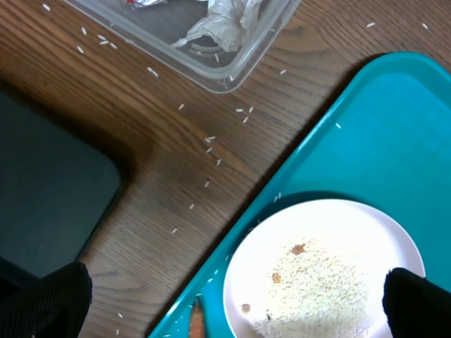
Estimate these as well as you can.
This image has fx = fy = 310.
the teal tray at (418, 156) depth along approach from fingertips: 7.3 inches
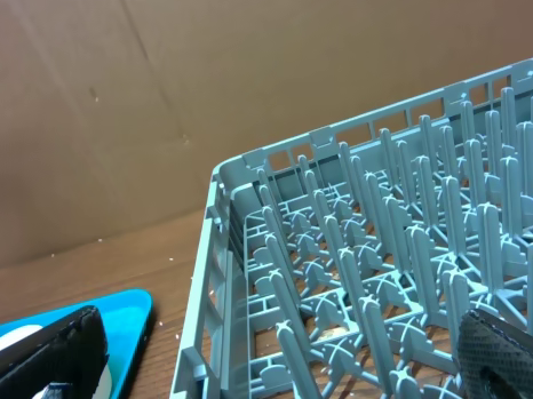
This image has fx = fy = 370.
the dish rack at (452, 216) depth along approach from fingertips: 8.4 inches
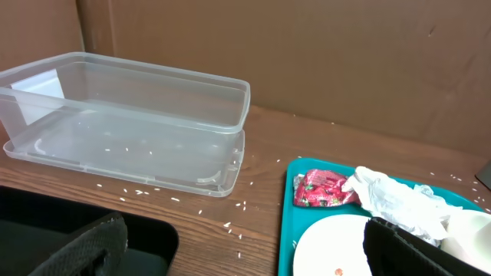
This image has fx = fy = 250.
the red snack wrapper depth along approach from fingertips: 8.0 inches
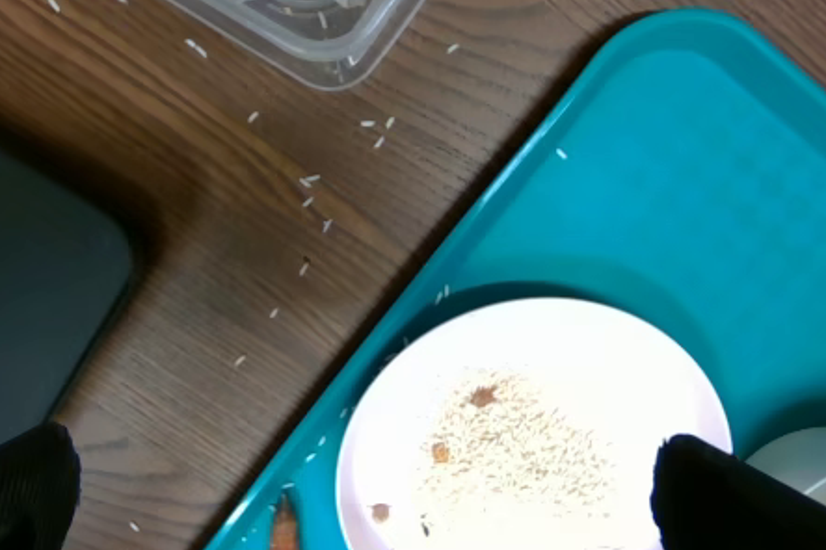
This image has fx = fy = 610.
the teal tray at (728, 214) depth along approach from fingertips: 7.3 inches
